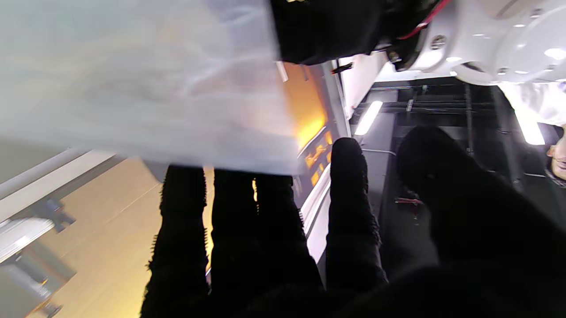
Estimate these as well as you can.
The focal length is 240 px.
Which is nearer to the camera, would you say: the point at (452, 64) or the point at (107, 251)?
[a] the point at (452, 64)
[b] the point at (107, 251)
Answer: [a]
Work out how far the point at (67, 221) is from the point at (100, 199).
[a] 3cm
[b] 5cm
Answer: [b]
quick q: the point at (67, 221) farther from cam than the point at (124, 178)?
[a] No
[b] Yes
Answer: [a]
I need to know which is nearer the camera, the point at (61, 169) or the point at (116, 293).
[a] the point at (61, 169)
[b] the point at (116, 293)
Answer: [a]
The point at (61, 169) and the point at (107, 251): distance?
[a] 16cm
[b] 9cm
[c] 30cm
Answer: [a]
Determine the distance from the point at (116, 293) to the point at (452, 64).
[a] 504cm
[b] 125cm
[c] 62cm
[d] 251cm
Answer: [c]
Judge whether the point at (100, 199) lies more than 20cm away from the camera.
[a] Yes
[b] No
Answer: [a]
